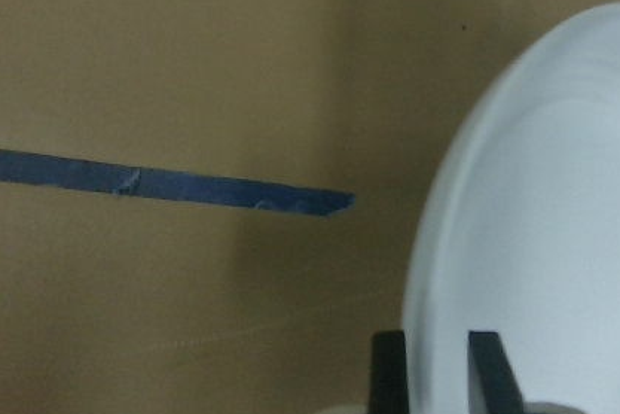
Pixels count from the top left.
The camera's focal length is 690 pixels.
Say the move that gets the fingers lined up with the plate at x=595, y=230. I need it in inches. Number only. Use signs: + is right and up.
2.4, 0.6

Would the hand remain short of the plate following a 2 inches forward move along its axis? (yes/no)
yes

